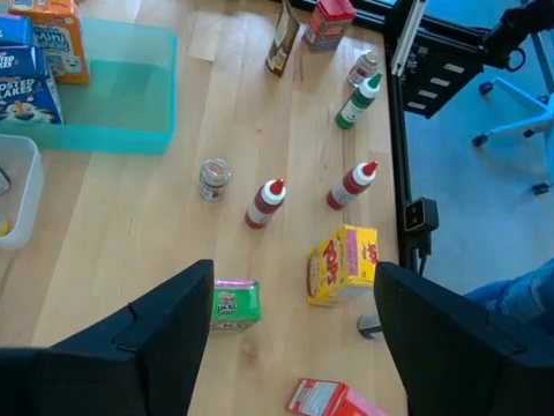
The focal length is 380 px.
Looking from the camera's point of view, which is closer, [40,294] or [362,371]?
[40,294]

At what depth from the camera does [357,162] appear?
63.3 centimetres

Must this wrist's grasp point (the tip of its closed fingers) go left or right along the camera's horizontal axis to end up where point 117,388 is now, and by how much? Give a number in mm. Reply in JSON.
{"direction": "left", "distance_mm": 27}

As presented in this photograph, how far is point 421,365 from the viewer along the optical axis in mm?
82

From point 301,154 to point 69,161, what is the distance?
13.43 inches

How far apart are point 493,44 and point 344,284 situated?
0.70 meters

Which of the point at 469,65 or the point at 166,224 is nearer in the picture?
the point at 166,224

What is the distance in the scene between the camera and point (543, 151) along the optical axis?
210.6 cm

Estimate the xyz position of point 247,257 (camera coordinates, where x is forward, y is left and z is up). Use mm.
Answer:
(512, 41, -67)

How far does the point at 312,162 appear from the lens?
1.988ft

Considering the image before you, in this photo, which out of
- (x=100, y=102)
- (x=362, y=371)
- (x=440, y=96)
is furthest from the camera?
(x=440, y=96)

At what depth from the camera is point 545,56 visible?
254.1cm

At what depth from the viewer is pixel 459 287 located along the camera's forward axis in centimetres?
159.8

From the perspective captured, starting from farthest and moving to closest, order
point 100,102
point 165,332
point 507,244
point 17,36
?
point 507,244, point 100,102, point 17,36, point 165,332

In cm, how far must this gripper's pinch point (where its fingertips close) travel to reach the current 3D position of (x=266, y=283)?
40.5

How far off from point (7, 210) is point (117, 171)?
0.14m

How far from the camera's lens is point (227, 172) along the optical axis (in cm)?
49.5

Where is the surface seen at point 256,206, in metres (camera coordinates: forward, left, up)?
(0.481, 0.027, 0.002)

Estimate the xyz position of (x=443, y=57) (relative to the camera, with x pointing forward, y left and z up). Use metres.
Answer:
(0.823, -0.359, 0.325)

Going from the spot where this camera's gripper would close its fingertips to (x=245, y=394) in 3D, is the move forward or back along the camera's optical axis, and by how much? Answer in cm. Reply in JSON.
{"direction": "forward", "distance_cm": 33.5}

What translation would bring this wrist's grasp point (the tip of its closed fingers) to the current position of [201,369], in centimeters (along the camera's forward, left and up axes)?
(33.1, 9.6, -17.3)

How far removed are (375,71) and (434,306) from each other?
0.67m

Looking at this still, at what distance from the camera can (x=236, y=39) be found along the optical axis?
0.66 m

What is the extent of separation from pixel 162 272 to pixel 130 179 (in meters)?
0.14

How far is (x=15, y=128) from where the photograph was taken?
438 mm

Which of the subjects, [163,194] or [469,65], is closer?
[163,194]

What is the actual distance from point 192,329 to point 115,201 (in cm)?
45.2
